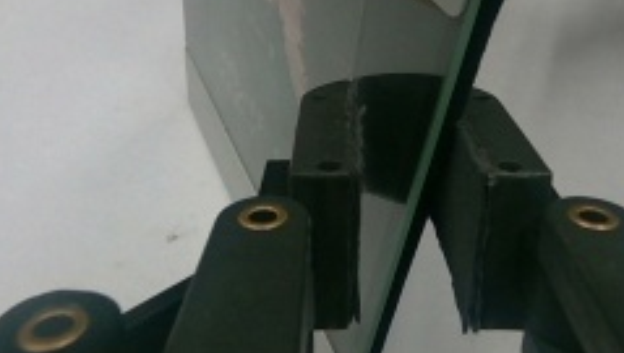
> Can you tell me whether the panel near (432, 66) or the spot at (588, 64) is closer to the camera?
The panel near (432, 66).
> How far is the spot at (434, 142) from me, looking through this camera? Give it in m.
0.085 m.
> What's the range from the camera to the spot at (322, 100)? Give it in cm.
10.7 cm.
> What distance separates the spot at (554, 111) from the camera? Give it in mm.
227 mm.
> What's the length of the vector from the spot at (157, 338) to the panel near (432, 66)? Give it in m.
0.052 m.
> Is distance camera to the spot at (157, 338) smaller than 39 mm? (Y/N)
N.
